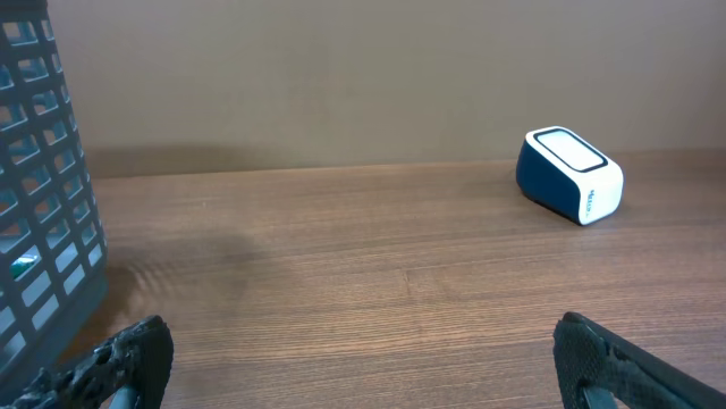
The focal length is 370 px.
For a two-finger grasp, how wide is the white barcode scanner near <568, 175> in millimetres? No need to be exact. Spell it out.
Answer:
one hundred thirty-seven millimetres
